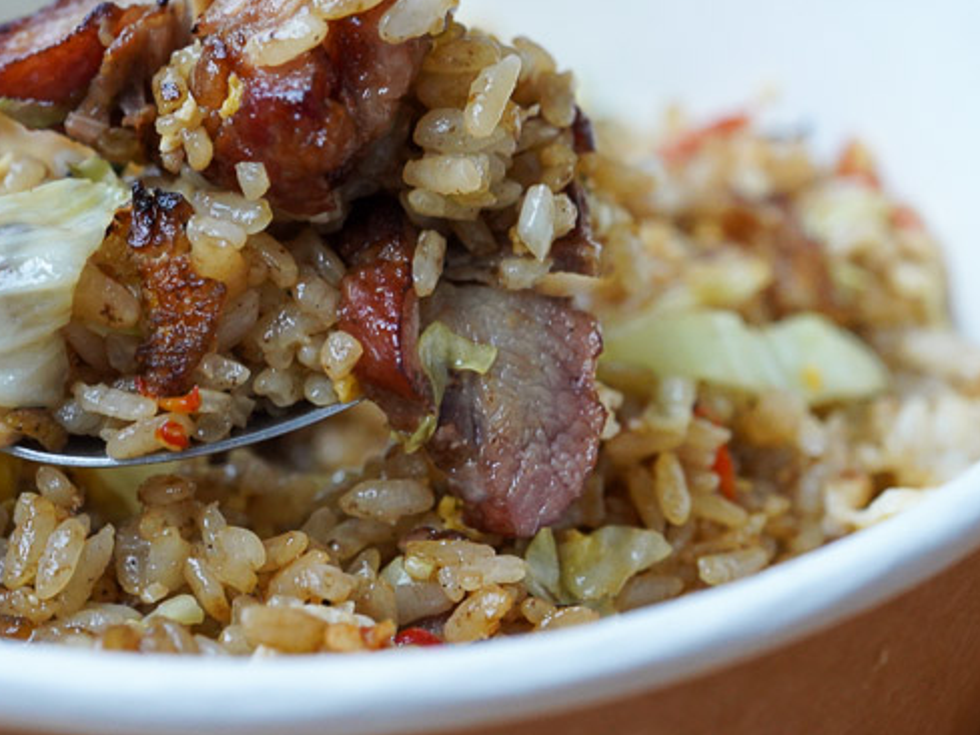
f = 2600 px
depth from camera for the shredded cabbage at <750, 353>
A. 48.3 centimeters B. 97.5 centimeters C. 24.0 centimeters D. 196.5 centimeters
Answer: C. 24.0 centimeters
